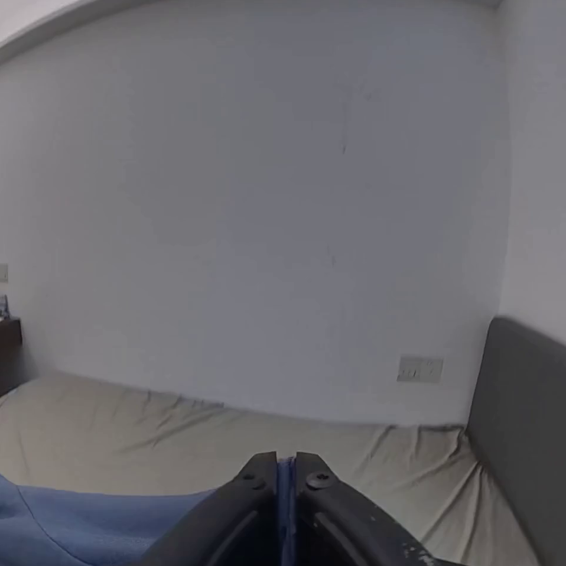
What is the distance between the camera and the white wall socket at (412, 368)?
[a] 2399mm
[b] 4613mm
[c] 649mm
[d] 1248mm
d

